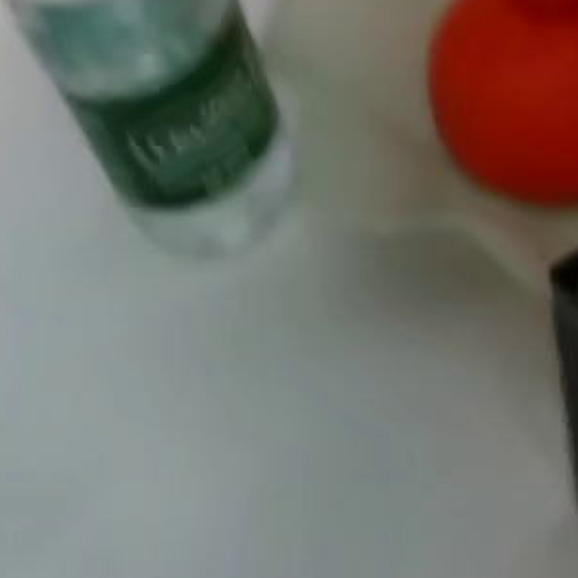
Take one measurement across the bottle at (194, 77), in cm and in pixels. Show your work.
Physical size: about 5.7 cm
Edge pixels: (88, 142), (254, 42)
Size in the image = sqrt((254 - 88)^2 + (142 - 42)^2) = 194 px
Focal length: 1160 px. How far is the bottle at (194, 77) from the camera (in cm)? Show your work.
Distance from the camera = focal length * physical size / size in the image = 1160 * 5.7 / 194 = 34.1 cm
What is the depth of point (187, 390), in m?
0.371
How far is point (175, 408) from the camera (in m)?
0.370
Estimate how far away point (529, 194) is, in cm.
33.5
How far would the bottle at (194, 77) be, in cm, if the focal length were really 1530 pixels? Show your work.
Distance from the camera = focal length * physical size / size in the image = 1530 * 5.7 / 194 = 45.0 cm
